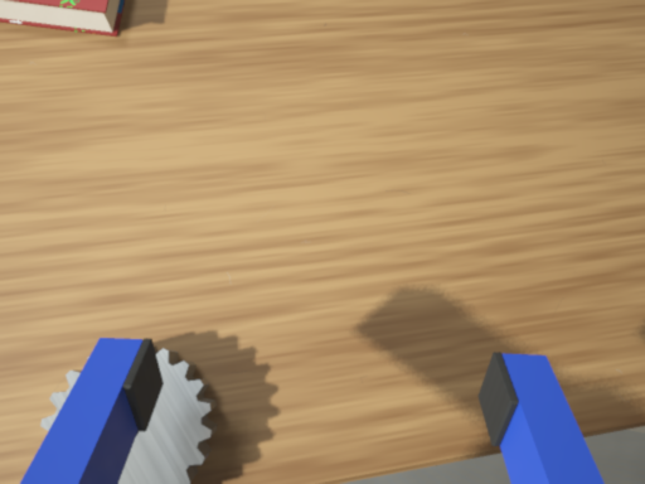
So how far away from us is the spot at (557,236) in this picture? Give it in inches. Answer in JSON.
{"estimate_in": 8}

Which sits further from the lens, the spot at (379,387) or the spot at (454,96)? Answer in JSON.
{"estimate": "spot at (454,96)"}

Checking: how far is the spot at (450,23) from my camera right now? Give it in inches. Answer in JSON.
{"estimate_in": 9}

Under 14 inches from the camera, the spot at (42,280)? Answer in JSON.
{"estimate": true}

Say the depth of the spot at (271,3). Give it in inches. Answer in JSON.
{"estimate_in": 9}

